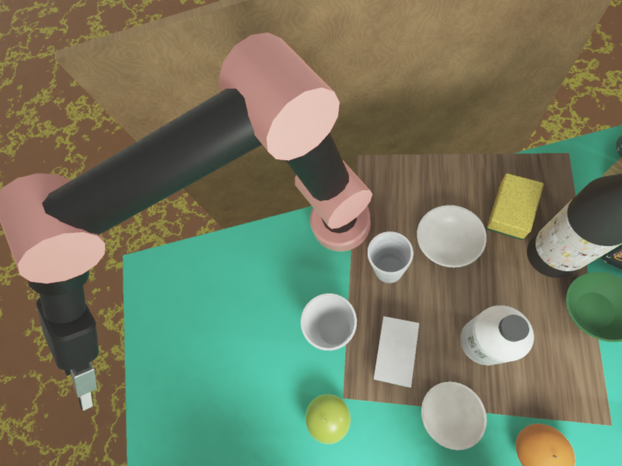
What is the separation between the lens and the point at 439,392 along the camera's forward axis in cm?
57.8

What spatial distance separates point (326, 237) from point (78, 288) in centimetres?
36.4

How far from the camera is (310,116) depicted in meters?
0.348

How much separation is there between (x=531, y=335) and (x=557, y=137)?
1519 mm

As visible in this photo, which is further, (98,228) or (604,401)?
(604,401)

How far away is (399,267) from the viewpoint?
0.657 metres

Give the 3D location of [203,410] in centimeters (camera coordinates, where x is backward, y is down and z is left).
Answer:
(-63.0, 28.2, 17.1)

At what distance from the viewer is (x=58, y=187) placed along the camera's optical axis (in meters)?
0.411

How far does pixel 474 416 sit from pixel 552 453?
99mm

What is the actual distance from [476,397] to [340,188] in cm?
35.0

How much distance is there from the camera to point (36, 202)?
388mm

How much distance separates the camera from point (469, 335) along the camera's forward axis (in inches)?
21.26

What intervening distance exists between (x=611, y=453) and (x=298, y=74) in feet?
2.036

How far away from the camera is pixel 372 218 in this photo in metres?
0.700

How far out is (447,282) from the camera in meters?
0.640

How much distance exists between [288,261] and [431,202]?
0.270 m

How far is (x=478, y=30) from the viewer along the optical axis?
33.95 inches

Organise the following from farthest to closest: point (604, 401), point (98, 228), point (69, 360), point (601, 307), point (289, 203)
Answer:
point (289, 203) > point (601, 307) > point (604, 401) > point (69, 360) > point (98, 228)

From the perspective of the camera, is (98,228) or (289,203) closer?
(98,228)

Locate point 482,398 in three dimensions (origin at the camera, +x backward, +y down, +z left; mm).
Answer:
(-573, 239, -247)

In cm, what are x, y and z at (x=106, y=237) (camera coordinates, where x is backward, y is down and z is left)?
(-187.3, 2.0, 96.1)

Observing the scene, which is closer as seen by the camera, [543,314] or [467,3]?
[543,314]

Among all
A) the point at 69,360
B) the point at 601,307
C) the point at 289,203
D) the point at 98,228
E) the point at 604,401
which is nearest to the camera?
the point at 98,228
